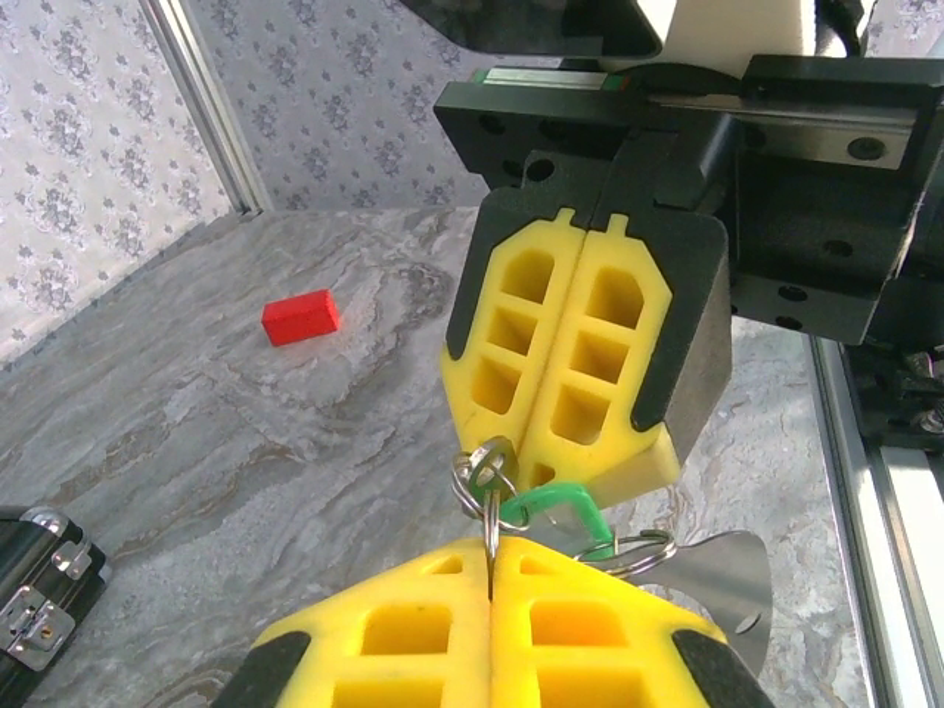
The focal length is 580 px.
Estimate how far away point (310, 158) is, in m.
0.817
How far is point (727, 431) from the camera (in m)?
0.356
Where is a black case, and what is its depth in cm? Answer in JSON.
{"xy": [53, 571], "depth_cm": 29.9}
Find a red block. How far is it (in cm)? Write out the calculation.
Pixel: (310, 316)
Edges: (264, 327), (336, 308)
Span in the image = √((336 - 264)² + (327 - 308)²) = 74 px
Real span ≈ 6.3 cm
Depth = focal length · real span / span in the image = 580 · 6.3 / 74 = 49.4 cm
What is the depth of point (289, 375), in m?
0.481
